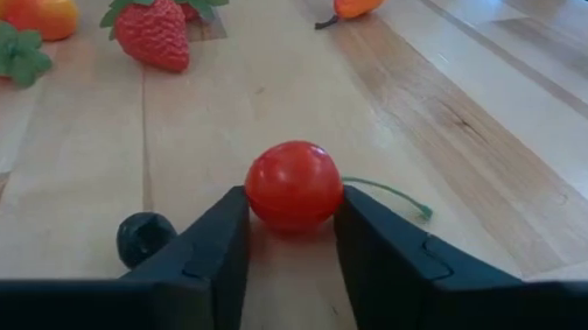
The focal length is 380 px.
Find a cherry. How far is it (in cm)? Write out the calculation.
Pixel: (293, 185)
Edge pixels: (261, 153), (327, 219)
Span in pixels = √((327 - 261)² + (219 - 153)²) = 93 px
Actual span ≈ 2.4 cm
Depth = focal length × actual span / span in pixels = 380 × 2.4 / 93 = 9.8 cm
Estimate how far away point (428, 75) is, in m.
0.170
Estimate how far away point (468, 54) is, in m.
0.185
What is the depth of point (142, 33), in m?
0.160
